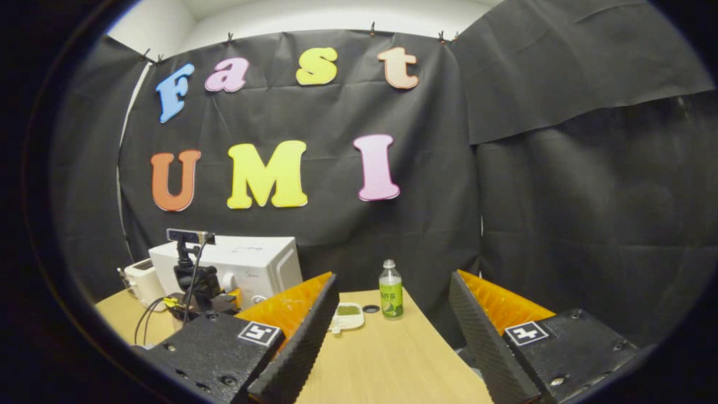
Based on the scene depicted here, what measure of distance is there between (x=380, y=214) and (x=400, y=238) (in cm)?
14.0

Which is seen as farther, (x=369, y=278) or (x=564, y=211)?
(x=369, y=278)

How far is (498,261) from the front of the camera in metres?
0.792

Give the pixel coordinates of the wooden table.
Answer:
(385, 374)

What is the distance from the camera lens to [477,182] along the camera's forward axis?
2.997 ft

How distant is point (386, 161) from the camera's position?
91.2cm

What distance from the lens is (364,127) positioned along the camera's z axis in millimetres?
924

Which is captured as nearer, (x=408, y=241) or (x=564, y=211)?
(x=564, y=211)

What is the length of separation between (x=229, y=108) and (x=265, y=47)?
0.414 meters

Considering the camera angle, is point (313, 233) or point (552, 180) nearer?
point (552, 180)

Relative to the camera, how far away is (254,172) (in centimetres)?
89.8

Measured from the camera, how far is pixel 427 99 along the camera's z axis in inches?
35.50

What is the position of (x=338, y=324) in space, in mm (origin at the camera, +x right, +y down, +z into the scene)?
(-69, 394, 562)

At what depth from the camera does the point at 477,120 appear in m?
0.859

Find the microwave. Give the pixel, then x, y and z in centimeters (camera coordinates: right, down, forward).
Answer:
[242, 266], at (-27.3, 17.0, 46.2)

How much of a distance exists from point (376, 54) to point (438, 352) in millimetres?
1333

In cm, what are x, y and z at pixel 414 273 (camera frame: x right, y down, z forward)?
(22.9, 35.6, 92.2)

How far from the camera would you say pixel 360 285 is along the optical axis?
35.72 inches

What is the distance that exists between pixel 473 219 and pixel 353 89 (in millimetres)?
857
